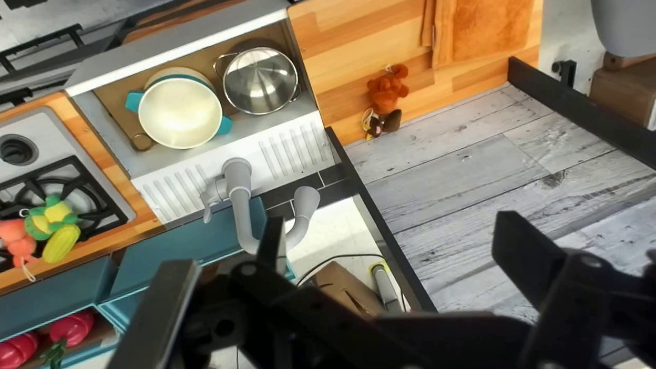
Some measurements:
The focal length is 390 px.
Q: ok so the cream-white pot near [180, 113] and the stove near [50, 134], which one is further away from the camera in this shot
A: The cream-white pot
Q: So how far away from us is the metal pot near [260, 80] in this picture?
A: About 25.2 in
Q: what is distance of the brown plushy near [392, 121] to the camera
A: About 25.3 in
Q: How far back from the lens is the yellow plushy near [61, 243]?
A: About 23.9 in
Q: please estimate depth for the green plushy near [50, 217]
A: About 23.0 in
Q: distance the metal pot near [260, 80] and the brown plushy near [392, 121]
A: About 9.0 in
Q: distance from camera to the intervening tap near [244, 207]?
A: About 22.7 in
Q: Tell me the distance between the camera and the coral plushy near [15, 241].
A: About 22.8 in
